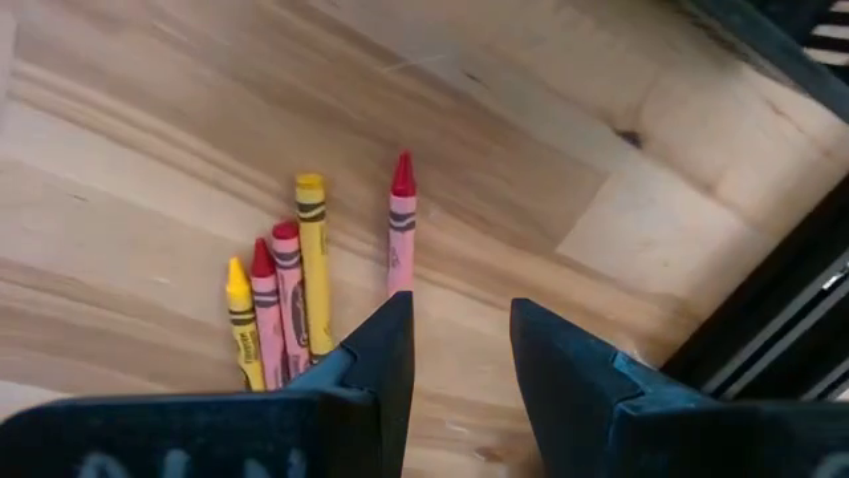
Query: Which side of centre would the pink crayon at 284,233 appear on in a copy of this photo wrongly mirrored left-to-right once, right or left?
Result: right
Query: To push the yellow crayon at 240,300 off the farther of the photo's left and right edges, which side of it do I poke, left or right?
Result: left
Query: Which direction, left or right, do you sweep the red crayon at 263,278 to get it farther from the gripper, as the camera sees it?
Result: left
